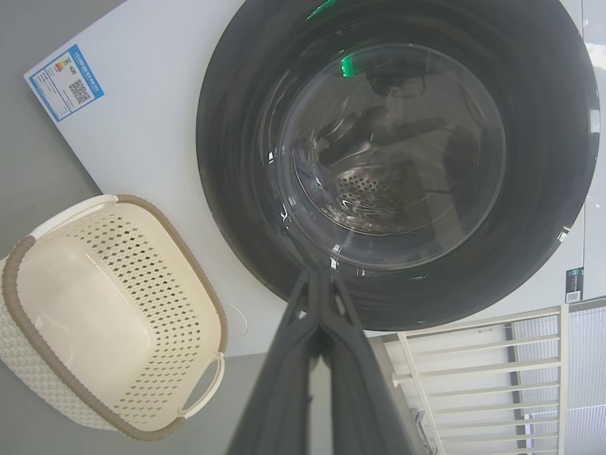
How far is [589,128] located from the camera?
0.302 m

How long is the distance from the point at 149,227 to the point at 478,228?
48.0 centimetres

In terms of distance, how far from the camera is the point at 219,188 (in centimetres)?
44.1

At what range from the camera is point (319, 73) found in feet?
1.268

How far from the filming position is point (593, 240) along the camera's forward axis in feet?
1.181

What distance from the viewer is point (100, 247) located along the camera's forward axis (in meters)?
0.504

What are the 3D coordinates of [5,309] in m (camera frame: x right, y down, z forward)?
(-0.282, 0.077, 0.296)

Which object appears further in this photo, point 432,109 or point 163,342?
point 163,342

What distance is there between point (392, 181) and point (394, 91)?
123mm

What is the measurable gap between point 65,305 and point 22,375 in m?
0.128

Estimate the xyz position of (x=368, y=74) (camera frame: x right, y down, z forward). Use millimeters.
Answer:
(81, -188, 376)

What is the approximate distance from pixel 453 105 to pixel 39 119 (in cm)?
59.0

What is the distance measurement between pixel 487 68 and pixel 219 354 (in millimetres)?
541

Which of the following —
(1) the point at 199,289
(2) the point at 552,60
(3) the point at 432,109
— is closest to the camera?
(2) the point at 552,60

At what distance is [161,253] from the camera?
1.656ft

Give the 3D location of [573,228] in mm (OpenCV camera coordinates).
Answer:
(349, 0, 360)

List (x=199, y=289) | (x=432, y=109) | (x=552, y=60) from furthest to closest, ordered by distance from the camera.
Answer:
(x=199, y=289) → (x=432, y=109) → (x=552, y=60)

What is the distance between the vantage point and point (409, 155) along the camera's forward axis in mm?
426

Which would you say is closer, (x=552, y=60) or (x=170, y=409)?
(x=552, y=60)

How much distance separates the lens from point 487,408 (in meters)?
1.565

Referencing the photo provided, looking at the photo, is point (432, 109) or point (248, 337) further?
point (248, 337)

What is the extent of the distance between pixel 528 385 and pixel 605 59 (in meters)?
1.692

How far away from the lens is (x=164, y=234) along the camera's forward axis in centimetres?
48.9
